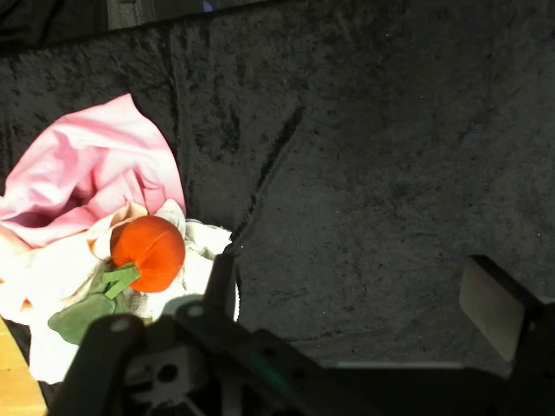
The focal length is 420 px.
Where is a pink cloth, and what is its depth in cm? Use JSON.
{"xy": [97, 163], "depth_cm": 49.9}
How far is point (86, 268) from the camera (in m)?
0.455
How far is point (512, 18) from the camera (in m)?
0.430
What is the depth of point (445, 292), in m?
0.564
